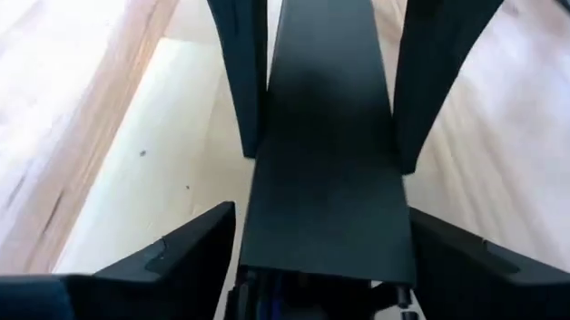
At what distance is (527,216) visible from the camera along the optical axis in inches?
6.29

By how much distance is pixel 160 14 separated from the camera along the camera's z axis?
22.2cm

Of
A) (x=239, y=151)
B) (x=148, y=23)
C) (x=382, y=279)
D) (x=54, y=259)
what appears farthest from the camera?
(x=148, y=23)

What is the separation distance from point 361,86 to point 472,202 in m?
0.101

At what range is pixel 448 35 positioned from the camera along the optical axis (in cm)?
7.3

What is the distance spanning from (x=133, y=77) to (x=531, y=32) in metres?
0.355

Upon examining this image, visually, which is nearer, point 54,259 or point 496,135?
point 54,259

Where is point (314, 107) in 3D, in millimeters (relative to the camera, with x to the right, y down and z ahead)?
(11, -19, 107)

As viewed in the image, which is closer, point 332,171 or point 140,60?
point 332,171

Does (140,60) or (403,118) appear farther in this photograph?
(140,60)

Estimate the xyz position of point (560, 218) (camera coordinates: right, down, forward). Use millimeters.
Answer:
(154, 33, 162)

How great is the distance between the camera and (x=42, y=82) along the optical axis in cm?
16.9

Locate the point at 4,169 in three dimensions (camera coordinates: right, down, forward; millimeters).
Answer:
(-132, 4, 137)

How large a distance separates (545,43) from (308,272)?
1.111 ft

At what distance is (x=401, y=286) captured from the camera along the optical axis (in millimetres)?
80

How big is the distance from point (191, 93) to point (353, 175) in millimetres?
125

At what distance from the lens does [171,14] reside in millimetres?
223

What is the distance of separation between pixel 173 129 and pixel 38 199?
68 mm

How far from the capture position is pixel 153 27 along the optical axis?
0.212m

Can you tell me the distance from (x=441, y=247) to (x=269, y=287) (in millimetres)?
48

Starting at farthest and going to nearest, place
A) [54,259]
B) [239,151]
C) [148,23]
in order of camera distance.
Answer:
[148,23] > [239,151] > [54,259]

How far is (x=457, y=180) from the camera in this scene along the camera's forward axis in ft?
0.549

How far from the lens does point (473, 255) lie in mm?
66
